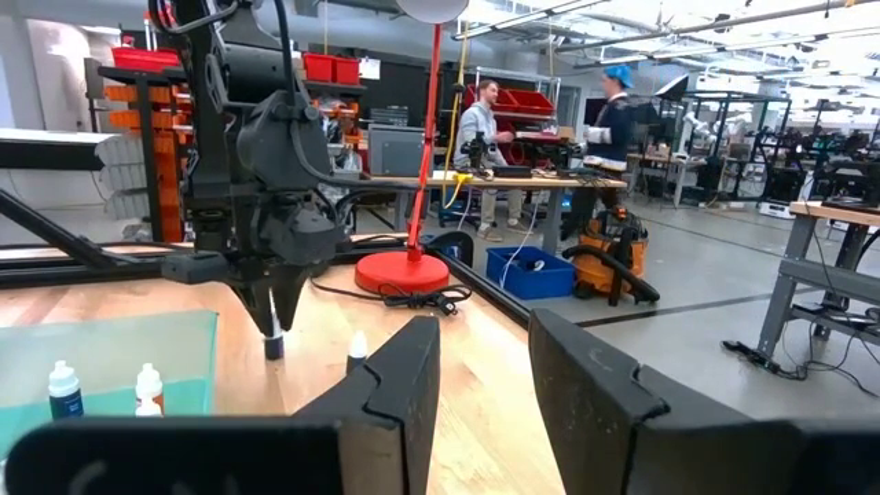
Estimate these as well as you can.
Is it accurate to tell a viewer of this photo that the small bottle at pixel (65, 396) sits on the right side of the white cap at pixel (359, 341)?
no

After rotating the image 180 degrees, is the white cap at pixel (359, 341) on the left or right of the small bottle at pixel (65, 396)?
left

